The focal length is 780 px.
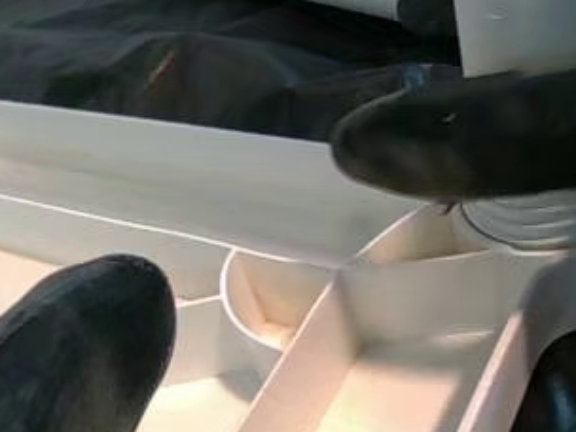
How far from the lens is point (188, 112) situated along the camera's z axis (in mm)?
346

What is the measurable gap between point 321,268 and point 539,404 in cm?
6.7

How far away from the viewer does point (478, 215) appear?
0.199 metres

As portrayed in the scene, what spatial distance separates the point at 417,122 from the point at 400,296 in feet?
0.184

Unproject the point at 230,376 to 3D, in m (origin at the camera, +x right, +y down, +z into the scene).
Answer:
(-0.016, 0.046, 0.221)

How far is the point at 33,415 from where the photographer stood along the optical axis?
6.7cm

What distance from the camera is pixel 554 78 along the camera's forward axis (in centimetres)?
15.8

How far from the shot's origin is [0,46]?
1.495ft

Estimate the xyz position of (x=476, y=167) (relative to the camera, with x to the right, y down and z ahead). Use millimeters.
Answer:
(41, -10, 166)

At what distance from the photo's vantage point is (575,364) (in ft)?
0.635

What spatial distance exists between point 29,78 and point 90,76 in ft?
0.147

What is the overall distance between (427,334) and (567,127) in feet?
0.248

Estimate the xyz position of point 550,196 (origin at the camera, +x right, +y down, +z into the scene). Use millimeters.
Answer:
(64, -5, 183)

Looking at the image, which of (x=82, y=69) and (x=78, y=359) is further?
(x=82, y=69)

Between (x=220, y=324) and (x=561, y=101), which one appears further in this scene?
(x=220, y=324)

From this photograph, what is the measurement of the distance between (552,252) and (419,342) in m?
0.043

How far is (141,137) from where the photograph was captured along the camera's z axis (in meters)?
0.295

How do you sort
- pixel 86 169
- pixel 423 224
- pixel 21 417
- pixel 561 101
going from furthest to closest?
pixel 86 169, pixel 423 224, pixel 561 101, pixel 21 417

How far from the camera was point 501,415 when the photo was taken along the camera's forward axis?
180 mm

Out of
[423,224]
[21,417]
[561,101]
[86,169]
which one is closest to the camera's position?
[21,417]

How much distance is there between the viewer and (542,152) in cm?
15.8

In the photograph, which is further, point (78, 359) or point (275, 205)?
point (275, 205)

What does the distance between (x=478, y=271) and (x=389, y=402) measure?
0.041 m
